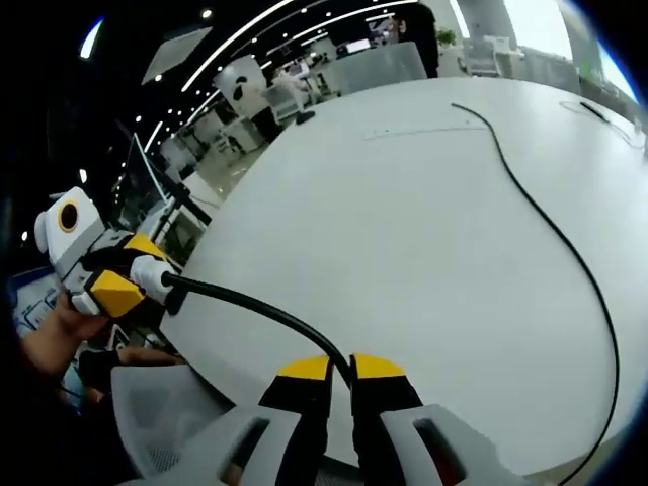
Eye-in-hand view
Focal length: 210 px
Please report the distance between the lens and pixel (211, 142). Approximately 428.4 cm.
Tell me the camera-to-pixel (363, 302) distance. That's 23.5 cm.
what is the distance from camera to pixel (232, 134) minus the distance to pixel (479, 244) It's 314.2 cm farther away.
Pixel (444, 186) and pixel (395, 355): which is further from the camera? Pixel (444, 186), I'd say.
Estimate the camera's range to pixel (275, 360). 23.4 cm.
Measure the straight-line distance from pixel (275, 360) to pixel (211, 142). The distance is about 585.9 cm.
